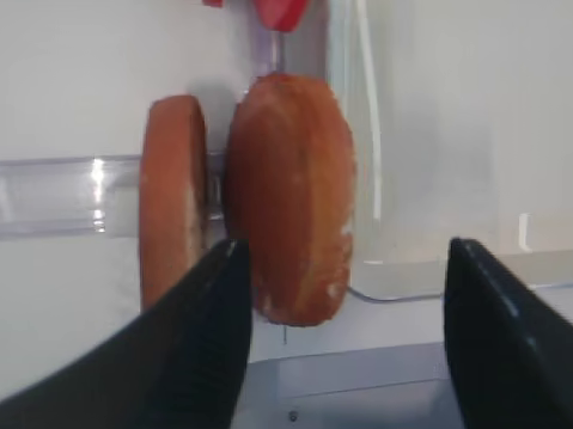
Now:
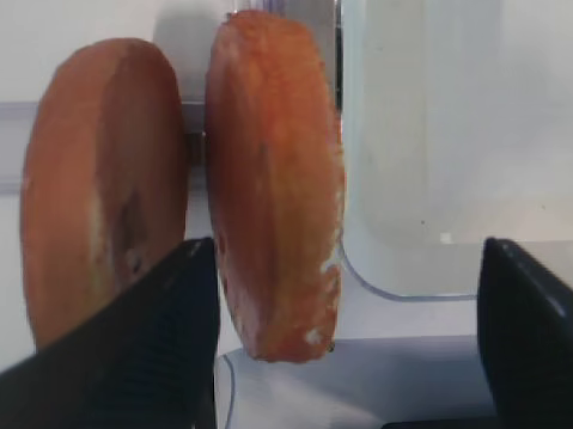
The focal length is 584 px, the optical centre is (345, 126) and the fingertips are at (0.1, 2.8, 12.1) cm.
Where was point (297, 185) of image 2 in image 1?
[328, 171]
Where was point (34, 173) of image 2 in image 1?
[150, 172]
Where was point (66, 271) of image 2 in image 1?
[173, 236]
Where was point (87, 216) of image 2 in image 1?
[185, 201]
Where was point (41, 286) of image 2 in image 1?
[155, 248]
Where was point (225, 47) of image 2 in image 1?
[259, 97]
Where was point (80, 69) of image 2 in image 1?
[170, 109]
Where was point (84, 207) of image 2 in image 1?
[184, 193]
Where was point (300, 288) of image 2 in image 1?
[328, 245]
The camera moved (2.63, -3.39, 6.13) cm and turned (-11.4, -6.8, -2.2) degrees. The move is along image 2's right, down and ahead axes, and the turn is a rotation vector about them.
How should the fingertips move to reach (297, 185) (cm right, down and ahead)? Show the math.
Match in image 1: (328, 171)
Lens distortion: small
Without the rotation = (328, 171) rotated by (11.4, 6.8, 2.2) degrees = (398, 55)
Parallax in y = 55 - 185 = -130 px
Pixels from centre = 55 - 126 = -71 px
Depth = (focal length × move down - pixels from centre × move ahead) / parallax = (584 × (-3.39) - (-71) × 6.13) / (-130) = (-1979.76 - (-435.23)) / (-130) = -1544.53 / (-130) = 11.9 cm
Right of the camera = (x - centre x) × depth / focal length = (297 - 345) × 11.9 / 584 = -1.0 cm
Down from the camera = (y - centre y) × depth / focal length = (185 - 126) × 11.9 / 584 = 1.2 cm
Offset = (right, down, depth) - fingertips = (-1.0, 1.2, 11.9) - (0.1, 2.8, 12.1) = (-1.1, -1.6, -0.2) cm
Is that point where the fingertips would close? maybe
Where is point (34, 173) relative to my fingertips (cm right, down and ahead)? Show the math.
Match in image 1: (150, 172)
Lens distortion: small
Without the rotation = (150, 172) rotated by (11.4, 6.8, 2.2) degrees = (224, 50)
Parallax in x = 224 - 34 = 190 px
Pixels from centre = 224 - 345 = -121 px
Depth = (focal length × move right - pixels from centre × move ahead) / parallax = (584 × 2.63 - (-121) × 6.13) / 190 = (1535.92 - (-741.73)) / 190 = 2277.65 / 190 = 12.0 cm
Right of the camera = (x - centre x) × depth / focal length = (34 - 345) × 12.0 / 584 = -6.4 cm
Down from the camera = (y - centre y) × depth / focal length = (173 - 126) × 12.0 / 584 = 1.0 cm
Offset = (right, down, depth) - fingertips = (-6.4, 1.0, 12.0) - (0.1, 2.8, 12.1) = (-6.5, -1.8, -0.1) cm
Is that point where the fingertips would close? no
